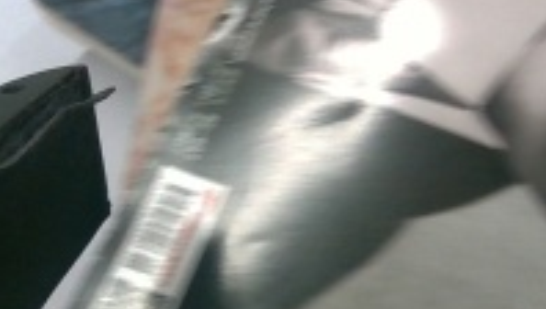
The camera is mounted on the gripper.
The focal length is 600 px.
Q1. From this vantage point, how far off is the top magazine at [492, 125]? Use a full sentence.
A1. The top magazine at [492, 125] appears at a camera distance of 5.4 inches.

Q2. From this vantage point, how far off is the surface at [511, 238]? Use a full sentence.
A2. The surface at [511, 238] appears at a camera distance of 5.0 inches.

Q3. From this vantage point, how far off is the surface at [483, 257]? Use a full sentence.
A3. The surface at [483, 257] appears at a camera distance of 5.0 inches.

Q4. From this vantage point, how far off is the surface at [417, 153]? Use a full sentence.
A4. The surface at [417, 153] appears at a camera distance of 5.4 inches.

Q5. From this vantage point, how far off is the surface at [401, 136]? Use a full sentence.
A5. The surface at [401, 136] appears at a camera distance of 5.5 inches.

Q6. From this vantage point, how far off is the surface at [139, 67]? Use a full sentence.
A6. The surface at [139, 67] appears at a camera distance of 6.3 inches.

